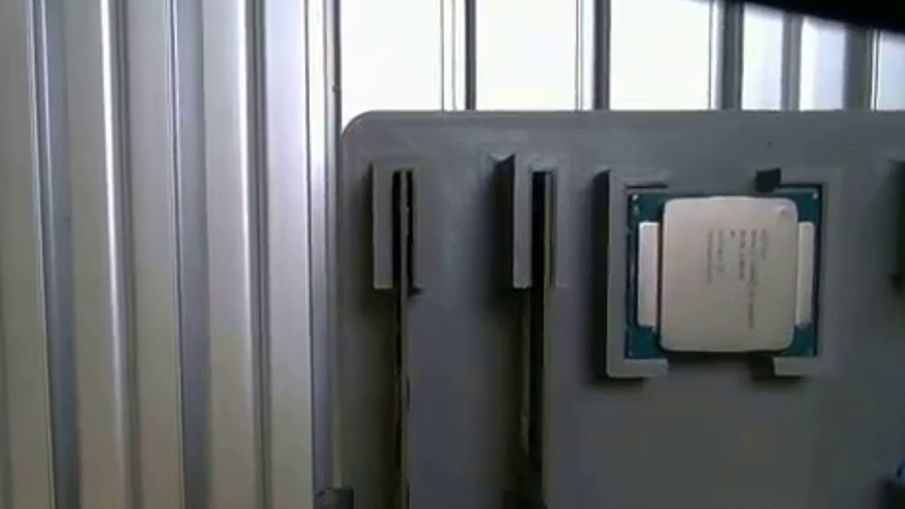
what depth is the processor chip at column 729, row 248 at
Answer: Roughly 20.5 centimeters from the viewpoint.
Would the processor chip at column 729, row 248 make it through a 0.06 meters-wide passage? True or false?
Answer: true
